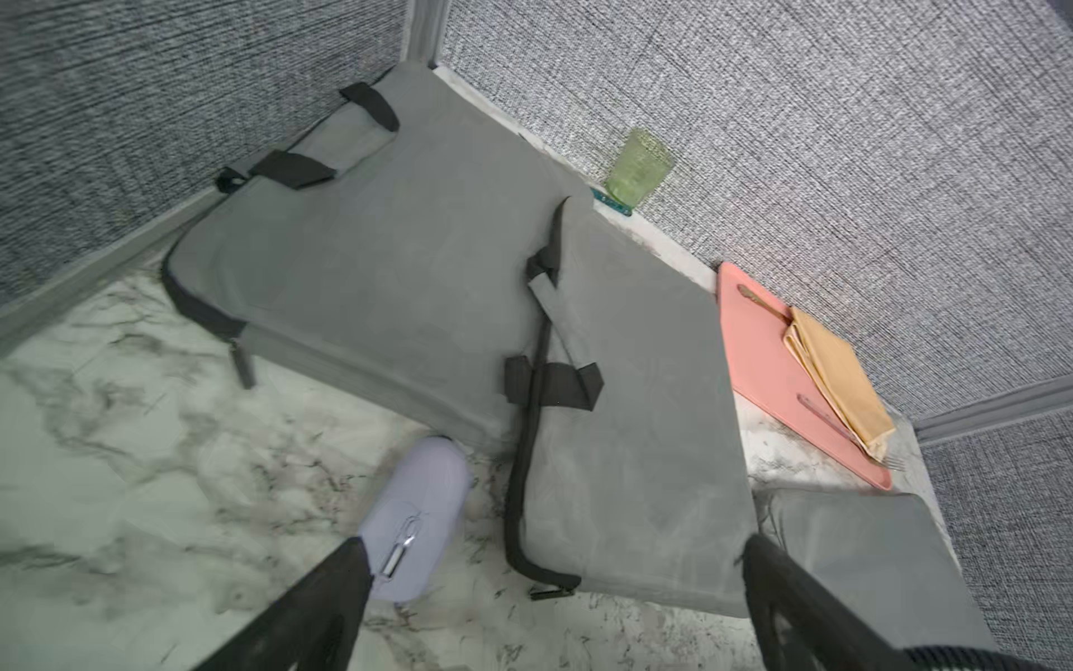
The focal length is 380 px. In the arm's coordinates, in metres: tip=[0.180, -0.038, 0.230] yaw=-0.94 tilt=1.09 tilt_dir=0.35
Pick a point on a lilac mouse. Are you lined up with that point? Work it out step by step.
Lilac mouse: pixel (414, 521)
Spot straight below the gripper: (405, 572)
Offset right in the image ≈ 0.001 m
Offset up in the image ≈ 0.027 m
Image right, in the arm's axes = (cos(yaw), sin(yaw)) = (cos(-0.94), sin(-0.94)) = (0.590, -0.808)
Image up, in the arm's axes = (-sin(yaw), cos(yaw)) = (0.808, 0.590)
Move = offset right × image right + offset up × image up = 0.001 × (0.590, -0.808) + 0.027 × (0.808, 0.590) = (0.022, 0.015) m
Target = tip + move = (0.180, -0.038) + (0.022, 0.015) = (0.202, -0.023) m
Distance to move = √(0.022² + 0.015²) = 0.027 m
Lined up (within 0.02 m)? 0.027 ≥ 0.02, so no
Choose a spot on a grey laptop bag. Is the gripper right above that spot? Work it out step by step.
Grey laptop bag: pixel (626, 435)
Spot straight below the gripper: (405, 572)
Offset right in the image ≈ 0.171 m
Offset up in the image ≈ 0.102 m
Image right, in the arm's axes = (cos(yaw), sin(yaw)) = (cos(-0.94), sin(-0.94)) = (0.590, -0.808)
Image up, in the arm's axes = (-sin(yaw), cos(yaw)) = (0.808, 0.590)
Move = offset right × image right + offset up × image up = 0.171 × (0.590, -0.808) + 0.102 × (0.808, 0.590) = (0.183, -0.078) m
Target = tip + move = (0.180, -0.038) + (0.183, -0.078) = (0.363, -0.116) m
Distance to move = √(0.183² + (-0.078)²) = 0.199 m
Lined up (within 0.02 m)? 0.199 ≥ 0.02, so no
